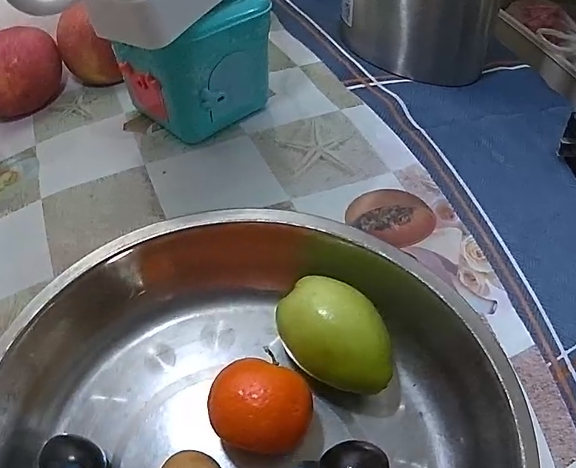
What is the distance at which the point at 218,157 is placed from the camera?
268 mm

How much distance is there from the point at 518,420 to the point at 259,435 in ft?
0.34

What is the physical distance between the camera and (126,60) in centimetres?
24.6

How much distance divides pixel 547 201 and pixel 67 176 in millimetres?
305

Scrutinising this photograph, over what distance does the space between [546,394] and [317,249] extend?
133 millimetres

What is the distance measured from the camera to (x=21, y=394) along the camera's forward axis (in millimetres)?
157

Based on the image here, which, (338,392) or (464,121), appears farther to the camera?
(464,121)

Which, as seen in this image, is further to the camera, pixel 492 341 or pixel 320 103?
pixel 320 103

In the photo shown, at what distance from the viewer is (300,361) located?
0.566 feet

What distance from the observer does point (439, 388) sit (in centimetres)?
18.0

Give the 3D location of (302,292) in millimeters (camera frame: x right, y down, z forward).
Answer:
(6, 22, 177)

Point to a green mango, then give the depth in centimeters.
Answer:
(332,333), 16.6 centimeters

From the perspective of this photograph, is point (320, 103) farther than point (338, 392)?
Yes

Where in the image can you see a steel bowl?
(511, 407)

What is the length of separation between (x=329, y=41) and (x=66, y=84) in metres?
0.22

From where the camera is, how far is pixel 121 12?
181mm

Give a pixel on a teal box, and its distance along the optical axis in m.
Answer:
[200,67], 0.229 m

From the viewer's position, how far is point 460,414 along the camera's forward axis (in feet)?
0.56

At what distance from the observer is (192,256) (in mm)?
198

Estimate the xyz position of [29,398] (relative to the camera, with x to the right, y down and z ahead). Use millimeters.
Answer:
(-109, 66, 159)
